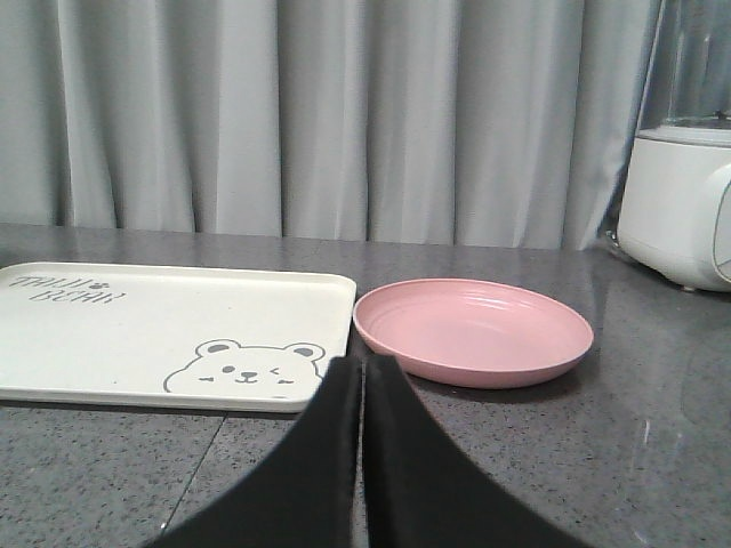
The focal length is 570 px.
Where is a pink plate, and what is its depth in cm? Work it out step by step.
Pixel: (473, 333)
Edge pixels: (355, 321), (590, 345)
Size in the image = √((590 - 355)² + (345 - 321)²) = 236 px
Physical size ≈ 18.9 cm
Depth = focal length · physical size / size in the image = 570 · 18.9 / 236 = 45.6 cm
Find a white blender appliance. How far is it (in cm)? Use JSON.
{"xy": [674, 228], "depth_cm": 64.5}
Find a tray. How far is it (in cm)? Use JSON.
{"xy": [95, 333], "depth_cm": 49.0}
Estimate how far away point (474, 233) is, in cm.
84.8
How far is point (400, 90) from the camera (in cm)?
80.2
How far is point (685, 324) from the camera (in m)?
0.566
